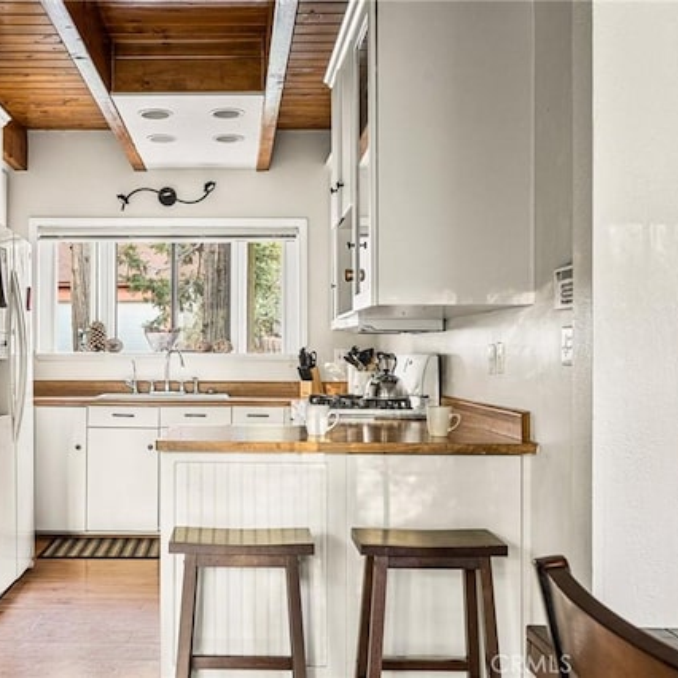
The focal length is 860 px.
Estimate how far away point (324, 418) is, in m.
2.840
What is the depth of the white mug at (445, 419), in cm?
294.5
